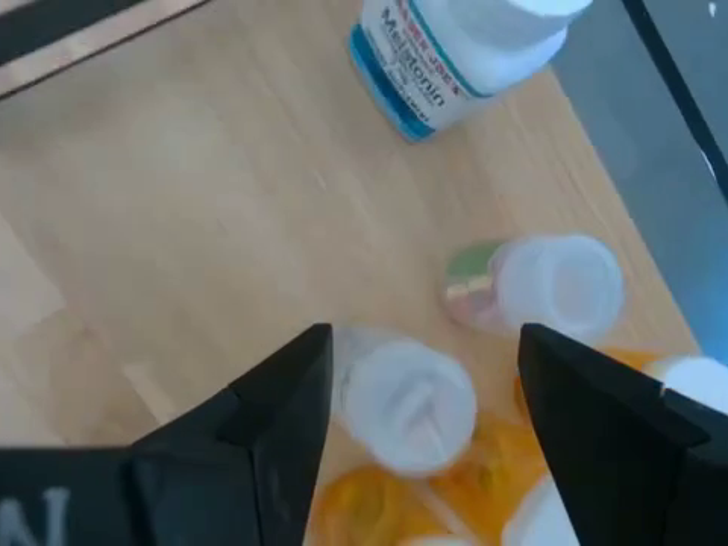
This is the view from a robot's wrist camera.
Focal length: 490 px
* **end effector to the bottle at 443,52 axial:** 5 cm.
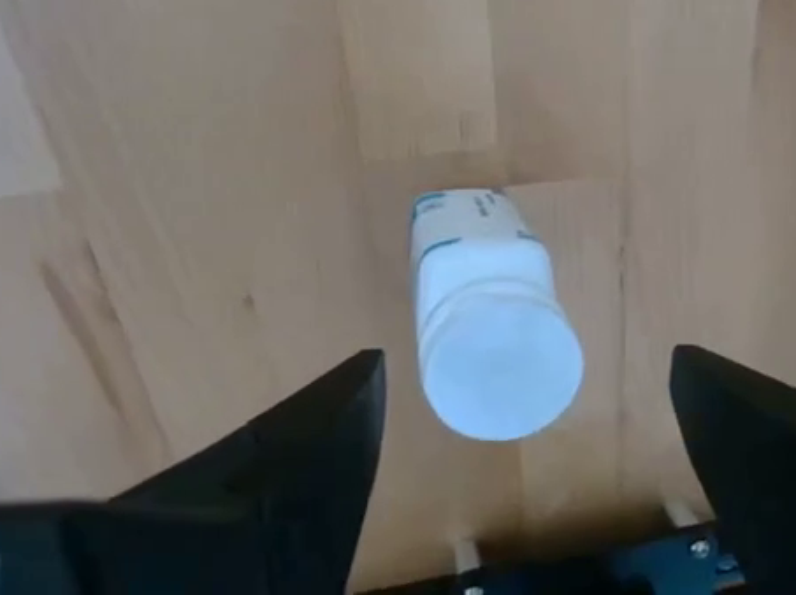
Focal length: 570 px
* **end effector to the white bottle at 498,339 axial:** 2 cm.
